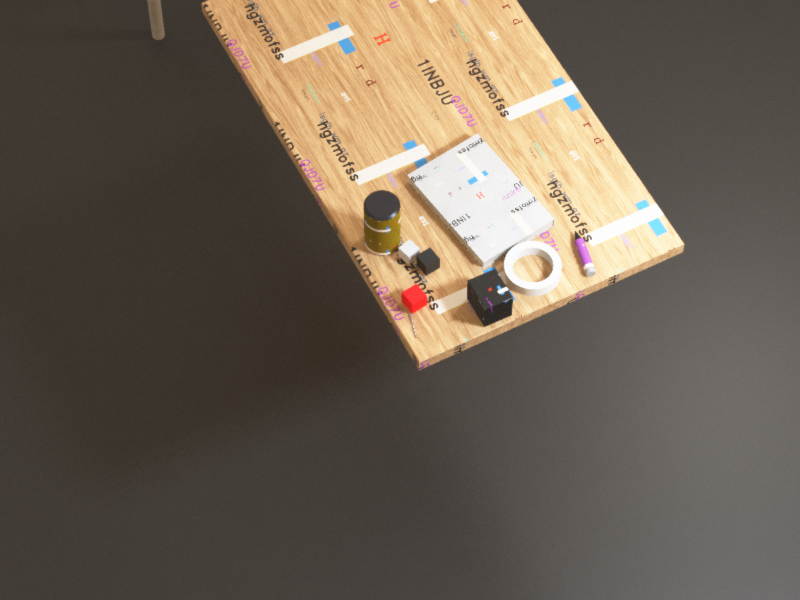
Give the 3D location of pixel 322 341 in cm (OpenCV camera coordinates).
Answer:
(-16.0, 8.6, 543.2)

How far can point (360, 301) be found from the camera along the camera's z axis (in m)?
5.483

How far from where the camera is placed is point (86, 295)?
549.3cm

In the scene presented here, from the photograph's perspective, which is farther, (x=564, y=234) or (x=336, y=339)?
(x=336, y=339)

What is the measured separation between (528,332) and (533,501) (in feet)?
1.293

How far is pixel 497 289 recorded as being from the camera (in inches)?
183.90

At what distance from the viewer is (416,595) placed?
512.3cm

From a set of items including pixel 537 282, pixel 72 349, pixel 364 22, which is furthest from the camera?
pixel 72 349

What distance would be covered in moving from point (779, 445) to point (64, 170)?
163.7 cm

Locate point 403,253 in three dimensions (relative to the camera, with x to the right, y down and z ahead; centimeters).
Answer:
(0.6, -8.4, 475.9)

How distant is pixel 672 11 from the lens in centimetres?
588.7

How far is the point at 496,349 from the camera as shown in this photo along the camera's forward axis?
5420 millimetres

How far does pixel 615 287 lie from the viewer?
5.499m

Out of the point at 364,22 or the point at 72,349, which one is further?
the point at 72,349

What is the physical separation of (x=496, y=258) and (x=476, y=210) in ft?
0.333

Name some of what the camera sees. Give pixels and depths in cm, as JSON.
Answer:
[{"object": "cube", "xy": [408, 251], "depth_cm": 475.6}]

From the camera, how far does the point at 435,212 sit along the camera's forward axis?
15.849 ft

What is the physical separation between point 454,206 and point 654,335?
2.605ft
